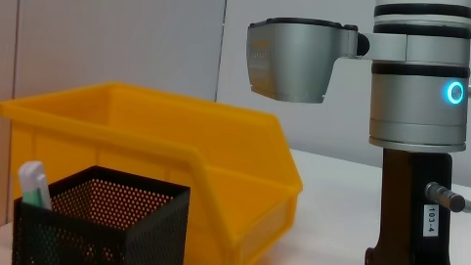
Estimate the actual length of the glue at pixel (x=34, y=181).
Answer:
2.6 centimeters
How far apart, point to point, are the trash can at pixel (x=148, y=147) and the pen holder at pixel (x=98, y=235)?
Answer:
12.1 centimeters
